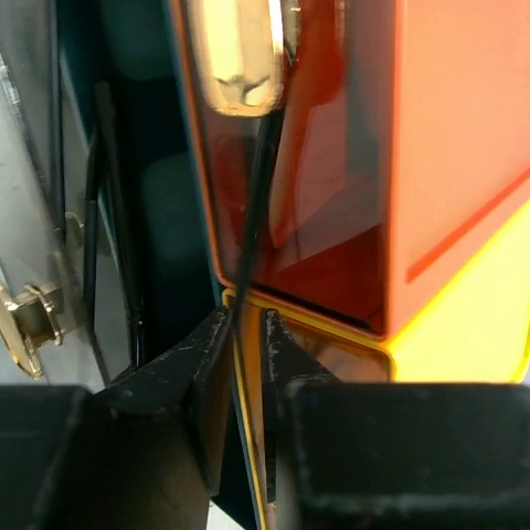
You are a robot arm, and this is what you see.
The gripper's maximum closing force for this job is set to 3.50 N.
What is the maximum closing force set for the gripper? The maximum closing force is 3.50 N.
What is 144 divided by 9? It is 16.
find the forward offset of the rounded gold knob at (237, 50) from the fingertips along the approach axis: Roughly 21mm.
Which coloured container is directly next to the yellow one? The orange-red container is next to the yellow one.
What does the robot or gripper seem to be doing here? The gripper seems to be working close to some coloured containers, though the exact task isn't clear.
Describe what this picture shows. A close-up wrist-camera view shows dark gripper jaws in front of orange-red and yellow containers, with a shiny gold object near the top and a dark container to the left.
